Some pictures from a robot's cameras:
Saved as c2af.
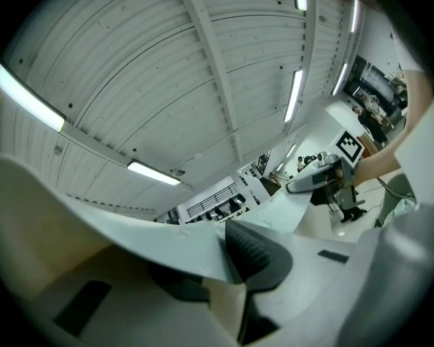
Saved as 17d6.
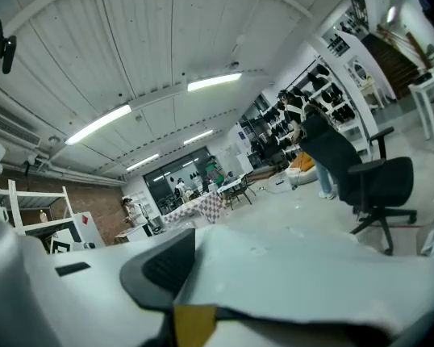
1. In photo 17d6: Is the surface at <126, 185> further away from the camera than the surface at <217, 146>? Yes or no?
No
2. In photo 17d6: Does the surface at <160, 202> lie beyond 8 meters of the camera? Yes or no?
No
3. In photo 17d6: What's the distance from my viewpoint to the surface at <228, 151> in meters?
Maybe 5.63 meters.
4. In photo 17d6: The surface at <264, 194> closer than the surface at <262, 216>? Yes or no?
No
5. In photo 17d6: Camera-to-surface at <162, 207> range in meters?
The depth is 4.32 meters.
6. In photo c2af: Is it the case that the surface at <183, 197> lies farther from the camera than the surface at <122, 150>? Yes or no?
Yes
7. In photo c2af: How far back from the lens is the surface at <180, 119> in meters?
The surface at <180, 119> sits about 1.50 meters away.
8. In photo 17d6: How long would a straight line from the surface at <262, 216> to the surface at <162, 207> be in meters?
Straight line: 3.72 meters.
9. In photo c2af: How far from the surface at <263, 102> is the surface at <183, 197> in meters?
That's roughly 3.77 meters.
